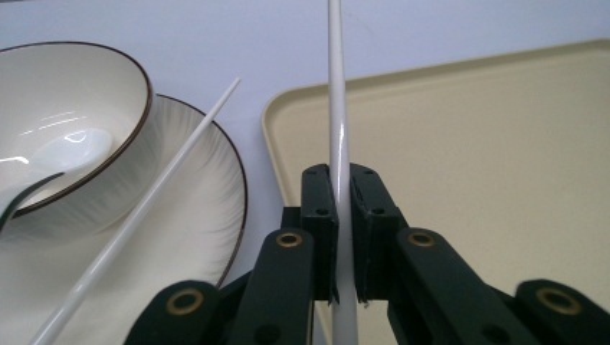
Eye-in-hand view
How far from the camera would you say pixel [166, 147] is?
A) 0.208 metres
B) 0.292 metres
A
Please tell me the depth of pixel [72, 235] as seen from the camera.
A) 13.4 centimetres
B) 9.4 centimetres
A
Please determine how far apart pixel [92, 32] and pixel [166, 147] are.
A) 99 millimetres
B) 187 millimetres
B
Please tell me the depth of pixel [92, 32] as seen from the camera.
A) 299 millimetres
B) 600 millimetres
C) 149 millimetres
A
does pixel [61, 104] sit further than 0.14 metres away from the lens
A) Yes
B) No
A
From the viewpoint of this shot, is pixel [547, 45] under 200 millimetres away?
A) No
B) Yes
A
